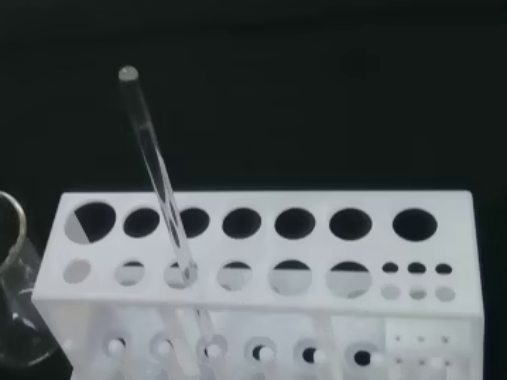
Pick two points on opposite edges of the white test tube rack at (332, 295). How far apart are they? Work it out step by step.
Real size ~ 22.4 cm
Edges: (33, 297), (480, 297)
Size in pixels = 480 - 33 = 447 px
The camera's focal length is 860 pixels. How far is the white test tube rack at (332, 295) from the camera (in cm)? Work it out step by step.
Distance = focal length * real size / size in pixels = 860 * 22.4 / 447 = 43.1 cm
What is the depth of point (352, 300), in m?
0.416
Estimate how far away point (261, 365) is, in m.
0.491
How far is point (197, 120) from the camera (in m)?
0.649
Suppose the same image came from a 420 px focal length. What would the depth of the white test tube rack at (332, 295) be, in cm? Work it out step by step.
Distance = focal length * real size / size in pixels = 420 * 22.4 / 447 = 21.0 cm
